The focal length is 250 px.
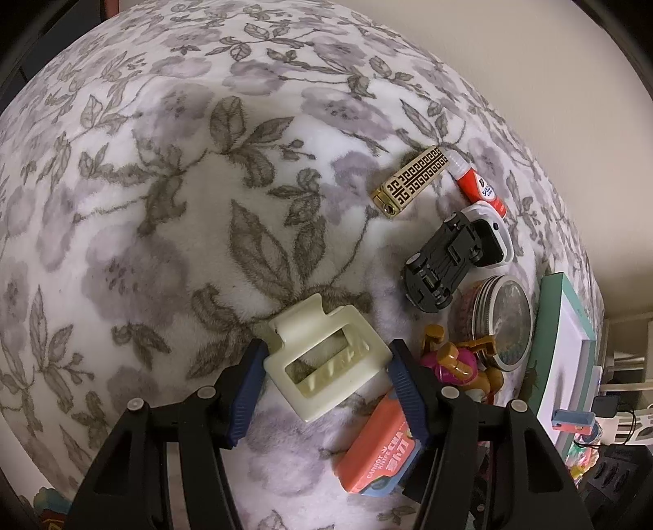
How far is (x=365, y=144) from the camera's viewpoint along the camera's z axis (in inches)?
6.38

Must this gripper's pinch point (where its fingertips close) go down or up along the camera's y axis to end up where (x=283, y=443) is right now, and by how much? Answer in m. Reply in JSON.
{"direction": "down", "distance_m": 0.054}

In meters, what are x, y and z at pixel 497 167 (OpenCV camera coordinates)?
(0.194, -0.127, 0.213)

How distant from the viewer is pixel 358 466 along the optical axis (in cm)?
10.5

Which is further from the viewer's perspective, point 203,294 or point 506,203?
point 506,203

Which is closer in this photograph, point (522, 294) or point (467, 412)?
point (467, 412)

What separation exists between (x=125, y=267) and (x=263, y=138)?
0.115m

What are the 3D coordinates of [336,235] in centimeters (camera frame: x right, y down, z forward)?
(0.6, -2.6, 14.3)

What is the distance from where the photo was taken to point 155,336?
105 mm

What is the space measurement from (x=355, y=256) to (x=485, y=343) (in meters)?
0.092

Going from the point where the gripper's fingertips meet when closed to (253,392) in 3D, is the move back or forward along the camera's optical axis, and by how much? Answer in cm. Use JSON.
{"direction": "back", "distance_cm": 4.1}

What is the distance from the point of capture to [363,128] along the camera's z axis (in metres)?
0.165

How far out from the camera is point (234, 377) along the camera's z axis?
0.085m

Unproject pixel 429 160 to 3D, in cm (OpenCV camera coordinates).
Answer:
(7.6, -8.9, 15.8)

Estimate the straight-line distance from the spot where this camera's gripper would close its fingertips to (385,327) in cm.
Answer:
3.8

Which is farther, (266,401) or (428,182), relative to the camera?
(428,182)

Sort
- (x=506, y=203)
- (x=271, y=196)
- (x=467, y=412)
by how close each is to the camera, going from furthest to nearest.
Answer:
(x=506, y=203), (x=271, y=196), (x=467, y=412)

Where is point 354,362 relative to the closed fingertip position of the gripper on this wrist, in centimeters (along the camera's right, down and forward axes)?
(1.3, 0.1, -2.6)

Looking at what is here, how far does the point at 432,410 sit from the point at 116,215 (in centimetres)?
18.2

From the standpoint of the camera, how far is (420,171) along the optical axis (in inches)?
6.05

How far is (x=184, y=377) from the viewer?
0.348 ft

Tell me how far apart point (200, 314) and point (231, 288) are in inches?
0.83

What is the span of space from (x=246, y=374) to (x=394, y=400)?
81 mm

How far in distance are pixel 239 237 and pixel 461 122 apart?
10.38 inches

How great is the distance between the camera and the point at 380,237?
151 millimetres

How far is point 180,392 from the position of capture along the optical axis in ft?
0.340

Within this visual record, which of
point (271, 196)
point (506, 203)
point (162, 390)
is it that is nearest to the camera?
point (162, 390)
